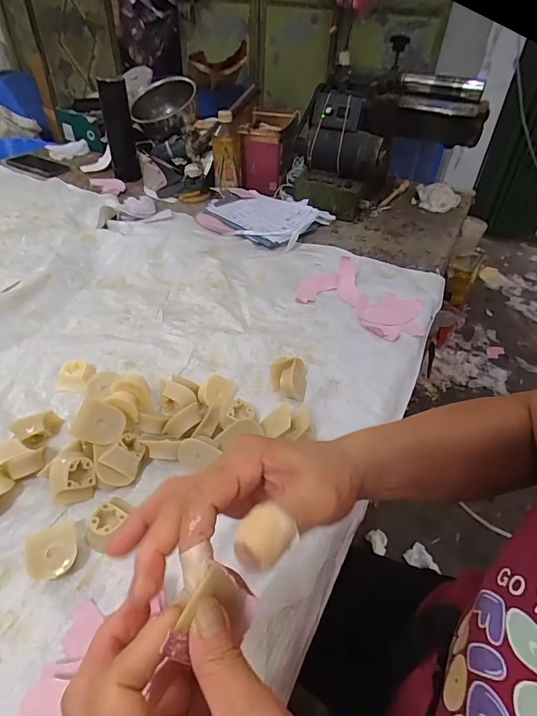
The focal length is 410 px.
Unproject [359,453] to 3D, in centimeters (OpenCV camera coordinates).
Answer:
(5.7, 6.0, 25.7)

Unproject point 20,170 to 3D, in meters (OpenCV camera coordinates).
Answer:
(-0.636, -0.480, 1.047)

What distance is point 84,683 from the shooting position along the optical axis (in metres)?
0.179

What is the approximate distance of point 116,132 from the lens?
962 mm

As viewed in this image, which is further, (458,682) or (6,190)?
(6,190)

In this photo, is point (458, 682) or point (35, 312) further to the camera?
point (35, 312)

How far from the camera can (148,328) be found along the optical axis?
0.616 m

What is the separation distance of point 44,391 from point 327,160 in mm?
750

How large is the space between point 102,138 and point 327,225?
2.403 ft

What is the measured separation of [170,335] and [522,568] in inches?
19.60

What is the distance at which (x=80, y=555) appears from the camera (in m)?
0.379

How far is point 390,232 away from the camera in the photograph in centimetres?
88.9

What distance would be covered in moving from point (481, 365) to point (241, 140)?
1.251m

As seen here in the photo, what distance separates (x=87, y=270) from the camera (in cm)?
70.0

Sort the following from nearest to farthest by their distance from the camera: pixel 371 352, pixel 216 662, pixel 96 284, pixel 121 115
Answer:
pixel 216 662
pixel 371 352
pixel 96 284
pixel 121 115

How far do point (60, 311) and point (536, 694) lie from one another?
0.666 meters

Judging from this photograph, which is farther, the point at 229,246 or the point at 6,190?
the point at 6,190

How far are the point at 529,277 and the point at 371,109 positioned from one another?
5.815ft

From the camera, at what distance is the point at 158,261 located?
0.736 meters

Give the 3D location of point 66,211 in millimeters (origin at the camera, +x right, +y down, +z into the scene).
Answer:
(-433, -315, 877)

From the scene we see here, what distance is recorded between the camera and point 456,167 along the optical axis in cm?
218.2

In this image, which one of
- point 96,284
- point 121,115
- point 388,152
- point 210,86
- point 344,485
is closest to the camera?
point 344,485

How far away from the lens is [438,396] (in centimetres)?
147.9
